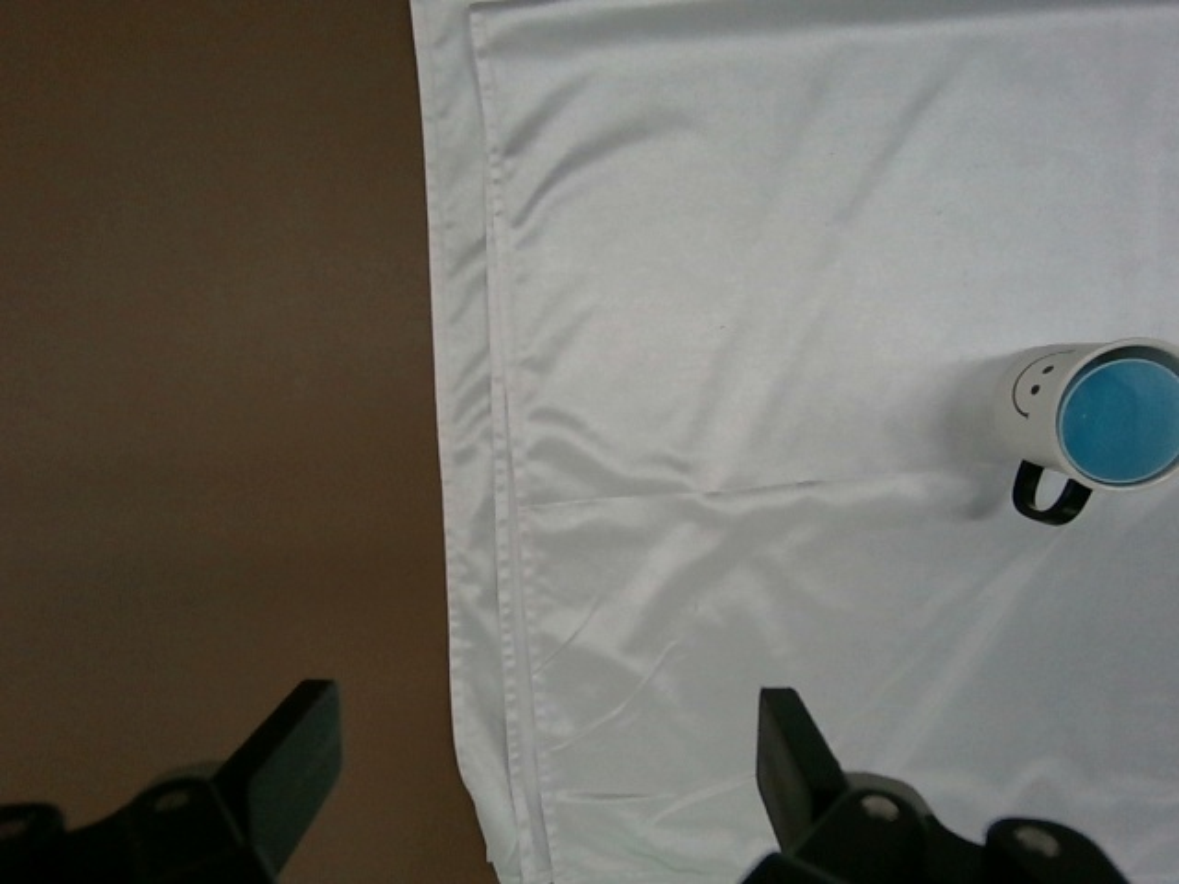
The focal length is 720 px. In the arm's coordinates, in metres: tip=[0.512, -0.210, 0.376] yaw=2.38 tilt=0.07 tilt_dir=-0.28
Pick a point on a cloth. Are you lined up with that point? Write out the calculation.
Cloth: pixel (747, 238)
Where the gripper would land: (613, 471)
Offset right in the image ≈ 0.098 m
Offset up in the image ≈ 0.168 m
Image right, in the arm's axes = (cos(yaw), sin(yaw)) = (cos(2.38), sin(2.38)) = (-0.724, 0.690)
Image up, in the arm's axes = (-sin(yaw), cos(yaw)) = (-0.690, -0.724)
Move = offset right · image right + offset up · image up = 0.098 · (-0.724, 0.690) + 0.168 · (-0.690, -0.724) = (-0.187, -0.054) m
Target = tip + move = (0.512, -0.210) + (-0.187, -0.054) = (0.325, -0.264) m
Distance to move = √((-0.187)² + (-0.054)²) = 0.195 m
Lined up (within 0.02 m)? 0.195 ≥ 0.02, so no
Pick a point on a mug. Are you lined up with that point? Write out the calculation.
Mug: pixel (1087, 413)
Where the gripper would land: (613, 471)
Offset right in the image ≈ 0.294 m
Offset up in the image ≈ 0.047 m
Image right, in the arm's axes = (cos(yaw), sin(yaw)) = (cos(2.38), sin(2.38)) = (-0.724, 0.690)
Image up, in the arm's axes = (-sin(yaw), cos(yaw)) = (-0.690, -0.724)
Move = offset right · image right + offset up · image up = 0.294 · (-0.724, 0.690) + 0.047 · (-0.690, -0.724) = (-0.245, 0.169) m
Target = tip + move = (0.512, -0.210) + (-0.245, 0.169) = (0.267, -0.041) m
Distance to move = √((-0.245)² + 0.169²) = 0.298 m
Lined up (within 0.02 m)? 0.298 ≥ 0.02, so no
